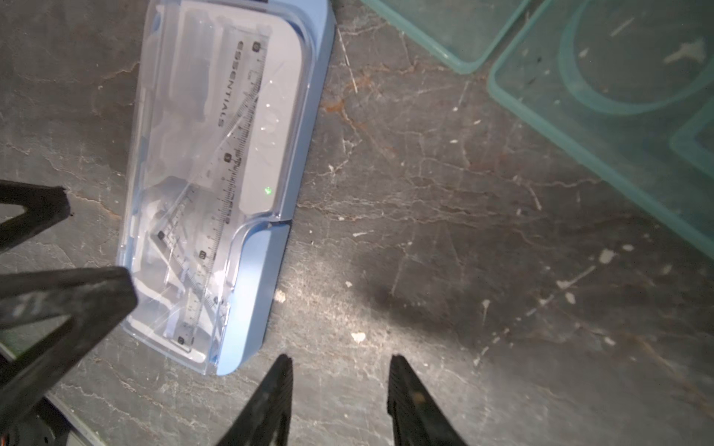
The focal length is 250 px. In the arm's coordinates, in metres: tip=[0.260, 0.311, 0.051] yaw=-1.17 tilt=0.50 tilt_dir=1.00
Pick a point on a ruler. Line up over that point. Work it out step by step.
Ruler: at (192, 234)
Where the gripper would land: (367, 321)
Offset right in the picture ≈ -0.096 m
Offset up in the picture ≈ 0.042 m
Picture right, in the arm's axes = (cos(yaw), sin(yaw)) = (cos(-1.17), sin(-1.17)) = (0.390, -0.921)
Picture up, in the arm's axes = (-sin(yaw), cos(yaw)) = (0.921, 0.390)
Move = offset right × picture right + offset up × picture up = -0.096 × (0.390, -0.921) + 0.042 × (0.921, 0.390) = (0.001, 0.105) m
New position = tip + move = (0.260, 0.311) + (0.001, 0.105) = (0.261, 0.416) m
Length of the move = √(0.001² + 0.105²) = 0.105 m
Lined up already (within 0.02 m)? 0.105 ≥ 0.02, so no
